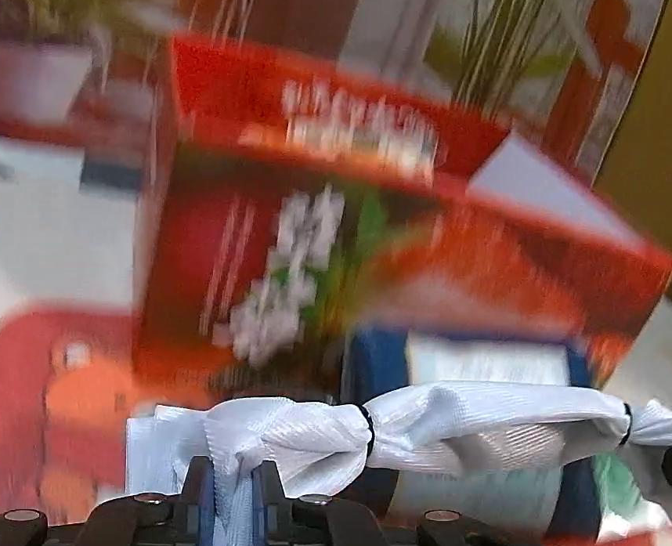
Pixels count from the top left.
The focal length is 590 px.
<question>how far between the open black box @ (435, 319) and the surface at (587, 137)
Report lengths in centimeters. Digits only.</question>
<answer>not visible</answer>
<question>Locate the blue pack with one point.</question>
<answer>(474, 367)</answer>
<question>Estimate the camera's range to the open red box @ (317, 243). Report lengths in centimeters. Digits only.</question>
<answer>23.8</answer>
